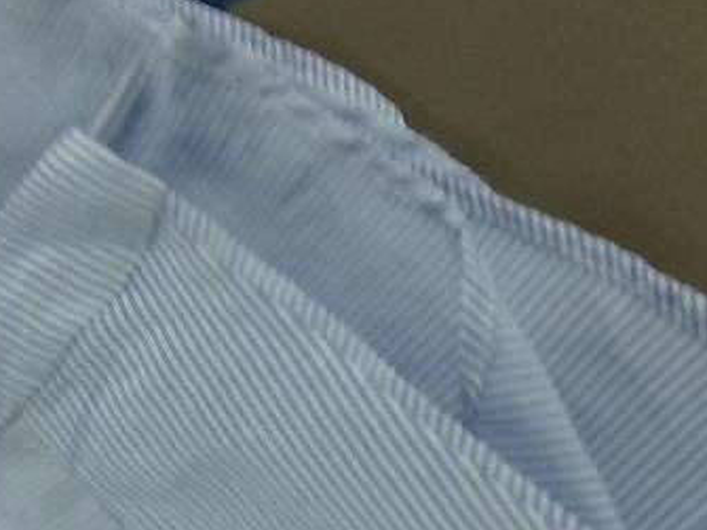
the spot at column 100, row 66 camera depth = 23.1 cm
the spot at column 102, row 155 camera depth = 21.7 cm
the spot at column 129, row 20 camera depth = 22.9 cm
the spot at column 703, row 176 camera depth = 21.2 cm
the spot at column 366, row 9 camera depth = 22.6 cm
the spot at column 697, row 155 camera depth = 21.2 cm
